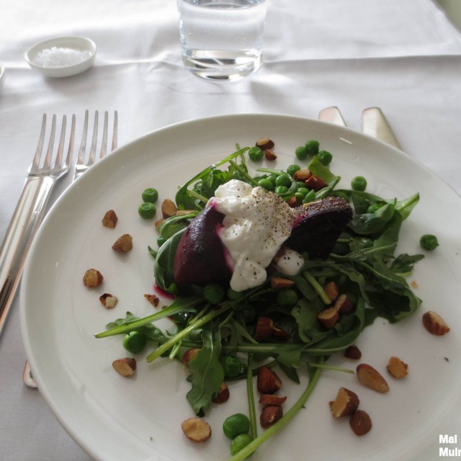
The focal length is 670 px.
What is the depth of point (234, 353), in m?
0.307
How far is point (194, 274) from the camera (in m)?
0.314
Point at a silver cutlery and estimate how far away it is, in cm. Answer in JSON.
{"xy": [78, 171], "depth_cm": 40.6}
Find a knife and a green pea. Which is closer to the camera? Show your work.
Knife: at (378, 126), depth ≈ 43.8 cm
Green pea: at (235, 425), depth ≈ 28.2 cm
Compare the depths: 28.2 < 43.8
Closer: green pea
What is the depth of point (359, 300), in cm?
32.1
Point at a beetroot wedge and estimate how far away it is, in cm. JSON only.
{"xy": [202, 252], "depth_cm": 31.1}
